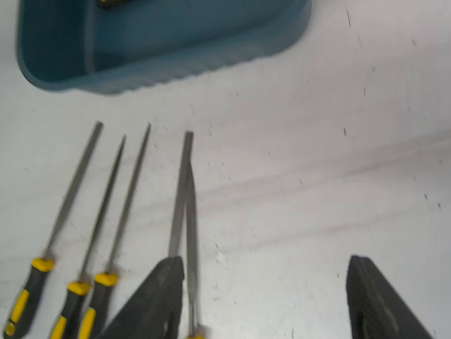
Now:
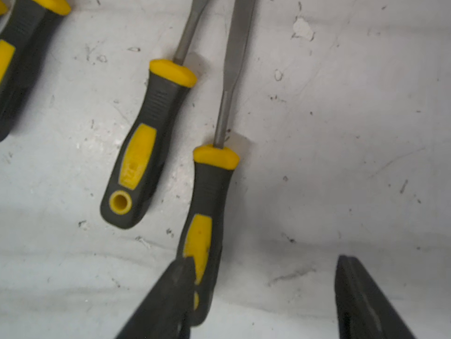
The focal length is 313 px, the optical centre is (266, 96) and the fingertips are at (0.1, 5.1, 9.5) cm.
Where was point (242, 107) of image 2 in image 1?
[201, 308]
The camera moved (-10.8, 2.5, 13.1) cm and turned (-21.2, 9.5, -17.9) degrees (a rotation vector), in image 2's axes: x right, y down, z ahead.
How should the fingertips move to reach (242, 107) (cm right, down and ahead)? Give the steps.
In image 1: (201, 308)
Lens distortion: small
With the camera's turn undone = (201, 308) rotated by (21.2, -9.5, 17.9) degrees = (118, 143)
Shift in x = 118 - 242 = -124 px
Pixels from centre = 118 - 266 = -148 px
Depth = (focal length * move right - pixels from centre * move ahead) / shift = (313 * (-10.8) - (-148) * 13.1) / (-124) = (-3380.4 - (-1938.8)) / (-124) = -1441.6 / (-124) = 11.6 cm
Right of the camera = (x - centre x) * depth / focal length = (242 - 266) * 11.6 / 313 = -0.9 cm
Down from the camera = (y - centre y) * depth / focal length = (107 - 96) * 11.6 / 313 = 0.4 cm
Offset = (right, down, depth) - fingertips = (-0.9, 0.4, 11.6) - (0.1, 5.1, 9.5) = (-1.0, -4.7, 2.1) cm
Between the fingers? no
